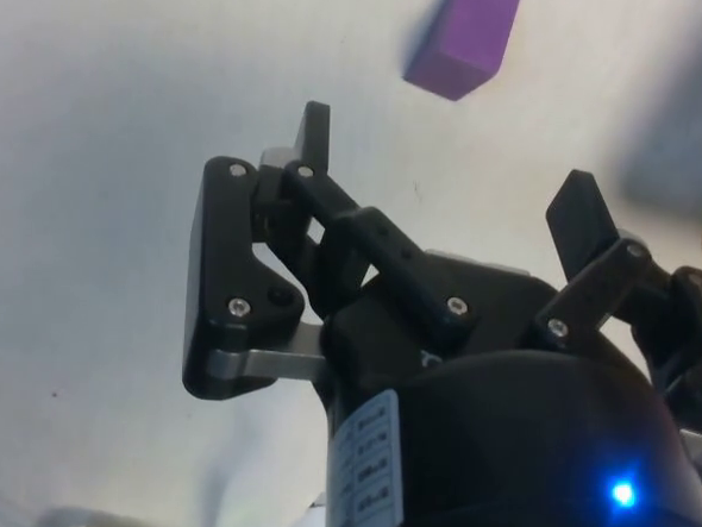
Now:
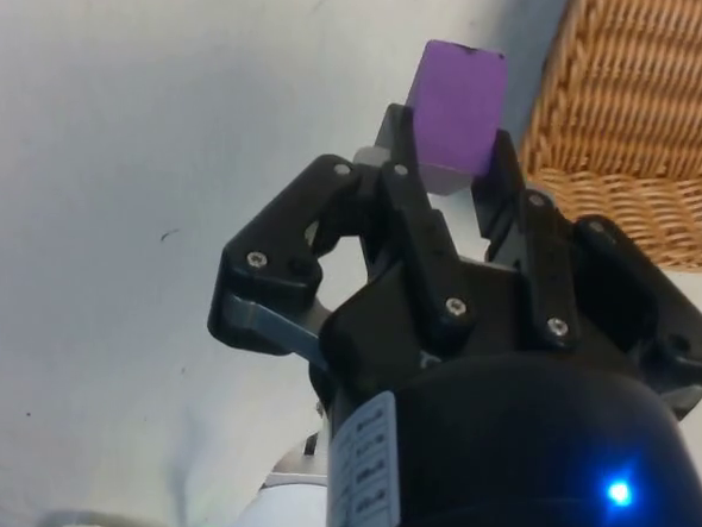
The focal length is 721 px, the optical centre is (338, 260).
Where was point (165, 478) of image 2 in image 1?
[200, 484]
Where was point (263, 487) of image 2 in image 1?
[312, 506]
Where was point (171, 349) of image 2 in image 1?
hidden
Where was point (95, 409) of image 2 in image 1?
[137, 397]
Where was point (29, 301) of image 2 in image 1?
[88, 260]
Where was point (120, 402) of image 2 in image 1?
[169, 392]
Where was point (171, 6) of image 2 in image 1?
out of view
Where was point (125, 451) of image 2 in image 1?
[161, 449]
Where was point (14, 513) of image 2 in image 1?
[14, 505]
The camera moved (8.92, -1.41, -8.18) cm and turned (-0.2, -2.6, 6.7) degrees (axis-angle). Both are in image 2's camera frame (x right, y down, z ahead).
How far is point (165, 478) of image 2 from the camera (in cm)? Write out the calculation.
Match in image 1: (200, 484)
Lens distortion: small
With the camera's turn undone = (200, 484) rotated by (0.2, 2.6, -6.7) degrees = (260, 492)
Parallax in x = 260 − 165 = 95 px
Pixels from centre = 260 − 338 = -78 px
Depth = (focal length × move right − pixels from centre × move ahead) ÷ parallax = (721 × 8.92 − (-78) × (-8.18)) ÷ 95 = (6431.32 − 638.04) ÷ 95 = 5793.28 ÷ 95 = 61.0 cm
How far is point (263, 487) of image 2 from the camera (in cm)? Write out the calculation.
Match in image 1: (312, 506)
Lens distortion: small
With the camera's turn undone = (312, 506) rotated by (0.2, 2.6, -6.7) degrees = (373, 503)
Parallax in x = 373 − 263 = 110 px
Pixels from centre = 373 − 338 = 35 px
Depth = (focal length × move right − pixels from centre × move ahead) ÷ parallax = (721 × 8.92 − 35 × (-8.18)) ÷ 110 = (6431.32 − (-286.3)) ÷ 110 = 6717.62 ÷ 110 = 61.1 cm
